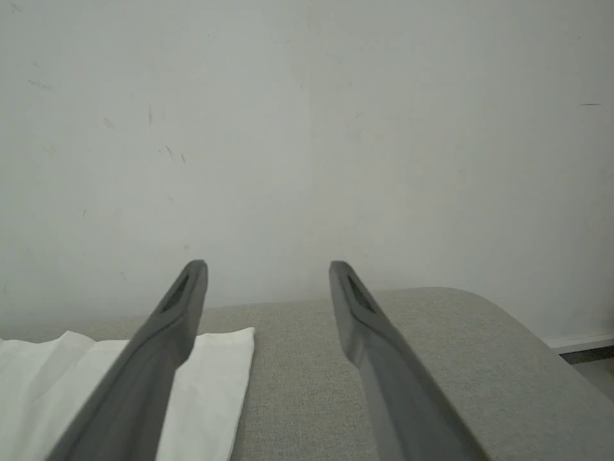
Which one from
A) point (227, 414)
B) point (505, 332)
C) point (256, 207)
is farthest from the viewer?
point (256, 207)

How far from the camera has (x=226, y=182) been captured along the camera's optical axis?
503mm

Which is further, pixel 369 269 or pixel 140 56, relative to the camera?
pixel 369 269

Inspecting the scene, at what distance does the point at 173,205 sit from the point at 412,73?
415 mm

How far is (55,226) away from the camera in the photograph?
0.49m

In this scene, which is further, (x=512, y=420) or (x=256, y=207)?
(x=256, y=207)

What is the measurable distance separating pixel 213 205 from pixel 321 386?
13.37 inches

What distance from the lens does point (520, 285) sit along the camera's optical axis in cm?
64.6

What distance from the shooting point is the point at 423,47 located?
475 mm

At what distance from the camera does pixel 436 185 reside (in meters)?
0.55

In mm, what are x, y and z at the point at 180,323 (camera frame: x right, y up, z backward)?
(-32, -24, -76)

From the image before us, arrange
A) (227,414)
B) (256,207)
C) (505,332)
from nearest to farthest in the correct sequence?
(227,414) → (505,332) → (256,207)

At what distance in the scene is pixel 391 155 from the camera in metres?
0.52

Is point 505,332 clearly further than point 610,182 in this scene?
No

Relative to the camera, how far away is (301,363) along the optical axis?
317 millimetres

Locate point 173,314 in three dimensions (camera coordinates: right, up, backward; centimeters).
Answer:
(-3.5, -2.2, -7.8)

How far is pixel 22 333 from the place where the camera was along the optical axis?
383 millimetres

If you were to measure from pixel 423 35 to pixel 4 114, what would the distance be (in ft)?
2.02

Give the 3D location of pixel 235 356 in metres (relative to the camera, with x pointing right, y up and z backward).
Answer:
(-0.076, -0.135, -0.322)

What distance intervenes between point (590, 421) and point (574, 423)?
15 mm

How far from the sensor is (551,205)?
1.943 feet

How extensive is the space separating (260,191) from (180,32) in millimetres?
242

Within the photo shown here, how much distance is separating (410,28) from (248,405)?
1.685 ft
